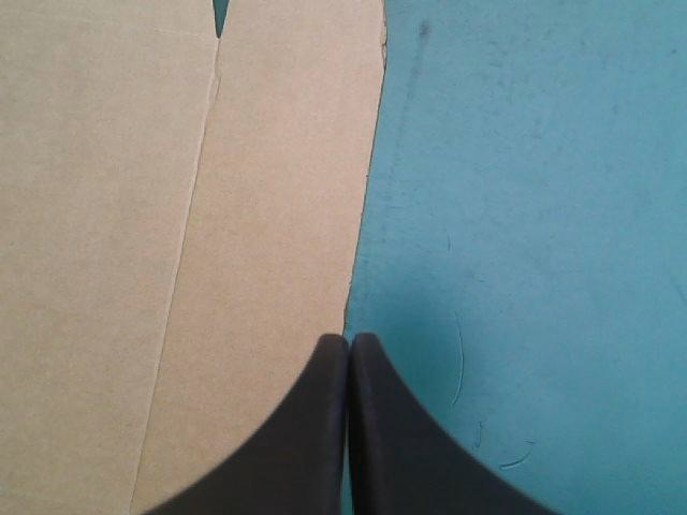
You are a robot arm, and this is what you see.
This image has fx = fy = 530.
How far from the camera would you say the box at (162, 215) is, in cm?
30.6 centimeters.
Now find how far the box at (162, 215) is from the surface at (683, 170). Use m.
0.284 meters.
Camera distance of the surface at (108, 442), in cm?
29.2 centimeters.
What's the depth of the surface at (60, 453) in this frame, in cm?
29.3 centimeters.
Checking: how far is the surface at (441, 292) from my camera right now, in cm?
28.6 centimeters.
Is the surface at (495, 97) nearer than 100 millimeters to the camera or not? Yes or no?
No.
